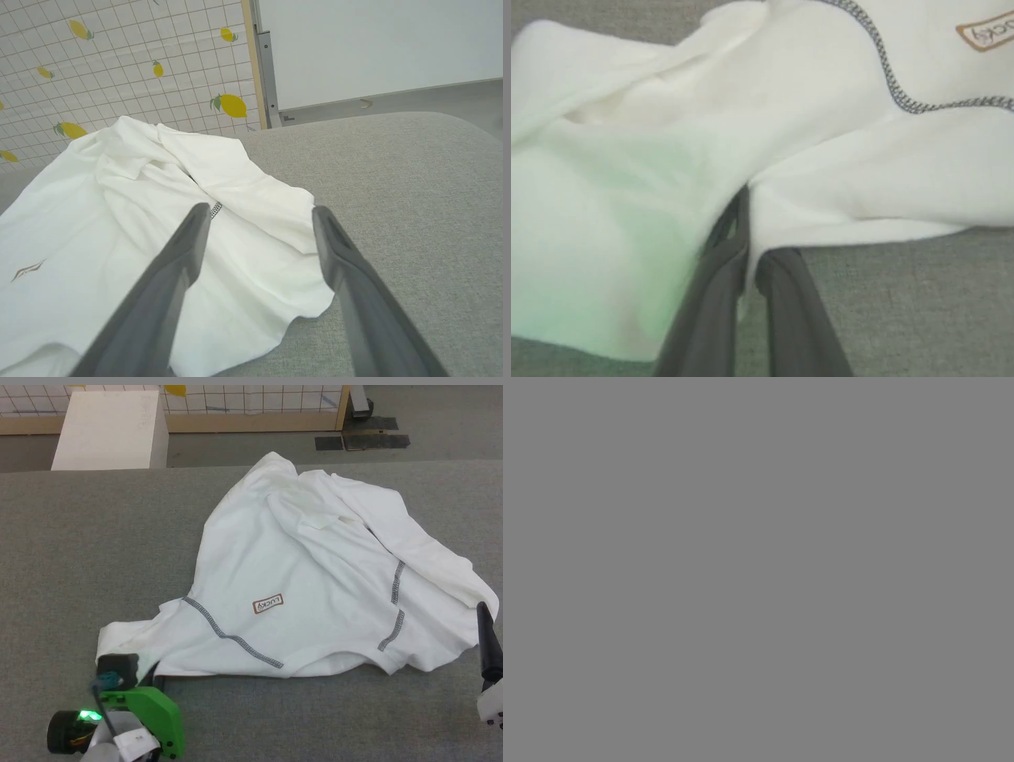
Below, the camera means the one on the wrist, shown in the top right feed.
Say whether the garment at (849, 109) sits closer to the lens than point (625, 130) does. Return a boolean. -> false
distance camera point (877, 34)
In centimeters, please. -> Estimated at 14.6 centimeters.
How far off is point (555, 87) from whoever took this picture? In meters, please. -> Its depth is about 0.104 meters.
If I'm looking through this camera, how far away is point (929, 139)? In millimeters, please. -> Estimated at 131 millimeters.
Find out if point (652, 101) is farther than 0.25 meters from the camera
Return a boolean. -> false
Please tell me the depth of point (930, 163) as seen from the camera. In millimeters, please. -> The camera is 122 millimeters from point (930, 163).
